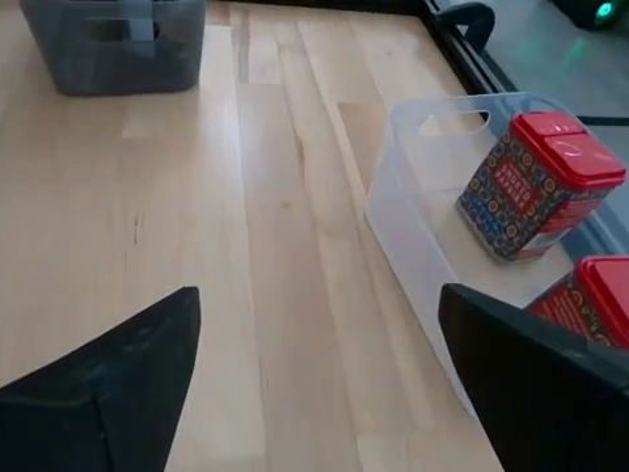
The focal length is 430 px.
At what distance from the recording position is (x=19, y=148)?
0.988 feet

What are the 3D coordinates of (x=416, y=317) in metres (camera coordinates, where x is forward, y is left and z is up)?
(0.277, -0.063, -0.052)

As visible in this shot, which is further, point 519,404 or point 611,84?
point 611,84

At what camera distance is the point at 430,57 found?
0.493 meters

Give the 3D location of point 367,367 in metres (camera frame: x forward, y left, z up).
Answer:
(0.250, -0.030, -0.076)

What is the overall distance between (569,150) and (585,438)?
24.5cm

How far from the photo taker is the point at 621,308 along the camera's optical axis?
199 millimetres

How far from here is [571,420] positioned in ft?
0.224

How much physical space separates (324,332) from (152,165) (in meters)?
0.178

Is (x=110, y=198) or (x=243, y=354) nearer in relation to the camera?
(x=243, y=354)

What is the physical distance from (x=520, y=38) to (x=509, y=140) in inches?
106.25

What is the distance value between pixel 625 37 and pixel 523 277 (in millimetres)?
3269

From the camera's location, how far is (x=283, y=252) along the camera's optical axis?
0.288 meters

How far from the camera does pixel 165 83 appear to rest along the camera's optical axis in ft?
1.160

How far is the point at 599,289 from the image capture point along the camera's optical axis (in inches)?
8.14

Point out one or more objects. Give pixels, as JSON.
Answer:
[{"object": "clear tray", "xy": [425, 171]}]

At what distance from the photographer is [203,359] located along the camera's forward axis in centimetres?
23.3

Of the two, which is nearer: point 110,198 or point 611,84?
point 110,198
